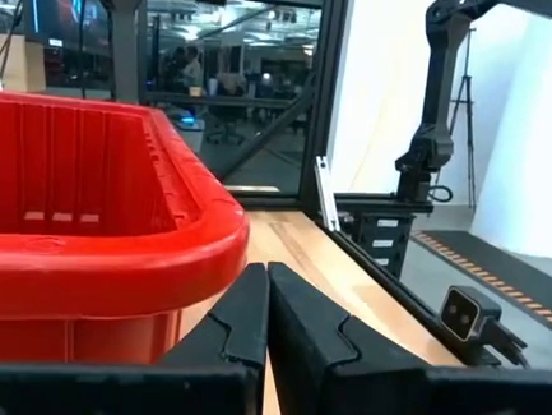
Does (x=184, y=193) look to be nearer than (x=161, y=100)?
Yes

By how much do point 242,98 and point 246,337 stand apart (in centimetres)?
391.3

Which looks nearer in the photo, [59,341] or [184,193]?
[59,341]

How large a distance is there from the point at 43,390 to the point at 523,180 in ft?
11.64

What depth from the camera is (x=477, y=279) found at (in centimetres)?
289.7

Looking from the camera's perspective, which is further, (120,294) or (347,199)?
(347,199)

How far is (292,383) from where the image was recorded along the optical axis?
77mm

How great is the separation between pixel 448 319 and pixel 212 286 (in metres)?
0.41

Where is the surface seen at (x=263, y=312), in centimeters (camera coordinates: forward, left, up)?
(7.5, 0.3, -1.9)

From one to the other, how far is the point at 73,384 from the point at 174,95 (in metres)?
3.81

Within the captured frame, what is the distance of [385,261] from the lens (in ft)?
3.06

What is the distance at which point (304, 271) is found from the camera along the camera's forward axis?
1.918 ft

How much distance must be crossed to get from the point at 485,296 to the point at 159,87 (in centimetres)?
362.3

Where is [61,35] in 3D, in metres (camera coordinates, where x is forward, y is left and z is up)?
(0.939, 0.517, 0.417)

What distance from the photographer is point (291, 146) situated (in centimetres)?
91.5

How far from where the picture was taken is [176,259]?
0.11 metres

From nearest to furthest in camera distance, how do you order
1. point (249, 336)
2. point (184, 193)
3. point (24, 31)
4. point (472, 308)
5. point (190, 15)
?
point (249, 336), point (184, 193), point (472, 308), point (24, 31), point (190, 15)

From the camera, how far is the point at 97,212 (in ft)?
1.60

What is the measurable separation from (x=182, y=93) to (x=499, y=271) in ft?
9.47

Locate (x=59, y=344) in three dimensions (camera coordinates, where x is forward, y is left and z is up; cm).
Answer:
(11.2, 6.3, -4.0)

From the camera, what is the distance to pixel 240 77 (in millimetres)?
3840

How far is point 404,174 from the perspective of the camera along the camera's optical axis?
92.0 centimetres

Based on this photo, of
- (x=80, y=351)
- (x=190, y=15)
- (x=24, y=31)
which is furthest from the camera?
(x=190, y=15)
